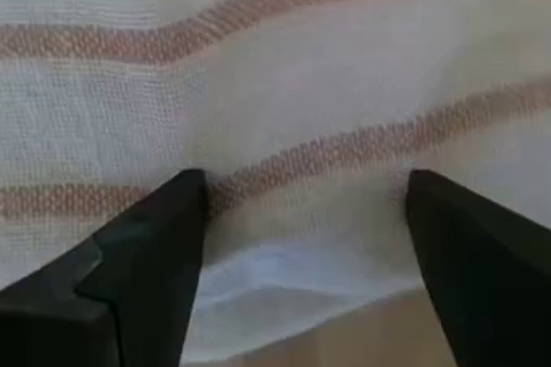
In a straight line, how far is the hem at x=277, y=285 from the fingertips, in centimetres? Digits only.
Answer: 1.8
